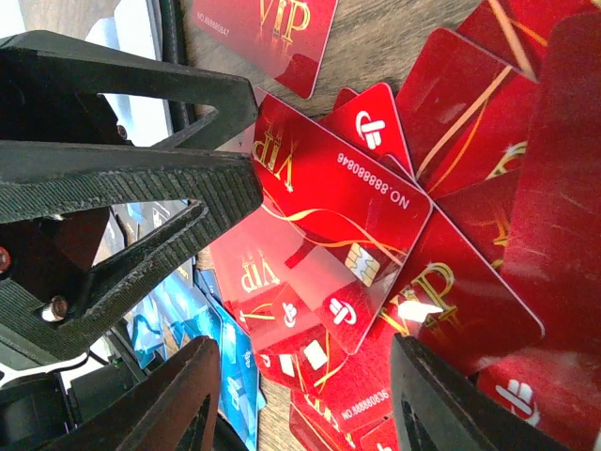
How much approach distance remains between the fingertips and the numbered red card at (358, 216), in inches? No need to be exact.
1 inch

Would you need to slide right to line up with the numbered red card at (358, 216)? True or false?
true

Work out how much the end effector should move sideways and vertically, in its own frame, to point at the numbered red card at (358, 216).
15 mm right and 30 mm up

